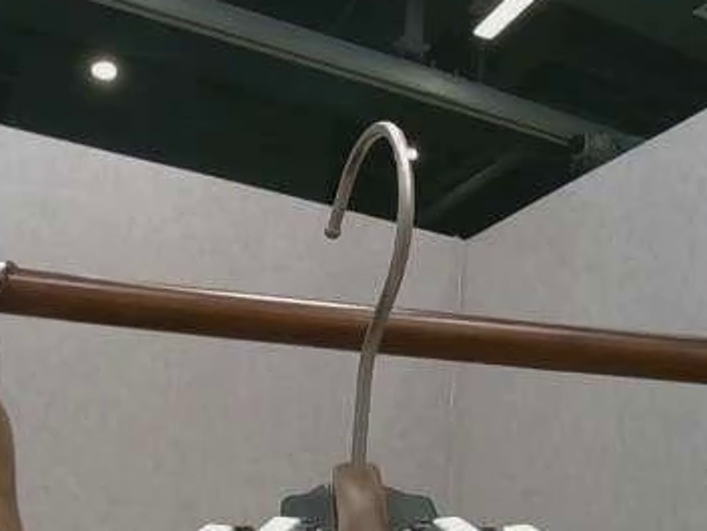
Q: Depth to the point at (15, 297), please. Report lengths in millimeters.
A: 372
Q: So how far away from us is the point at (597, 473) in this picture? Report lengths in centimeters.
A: 165.7
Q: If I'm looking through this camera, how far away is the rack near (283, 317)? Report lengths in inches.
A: 15.2
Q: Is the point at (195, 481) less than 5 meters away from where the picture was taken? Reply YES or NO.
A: YES
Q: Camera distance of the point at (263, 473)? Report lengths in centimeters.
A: 211.1
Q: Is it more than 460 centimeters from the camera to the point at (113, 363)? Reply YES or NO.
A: NO
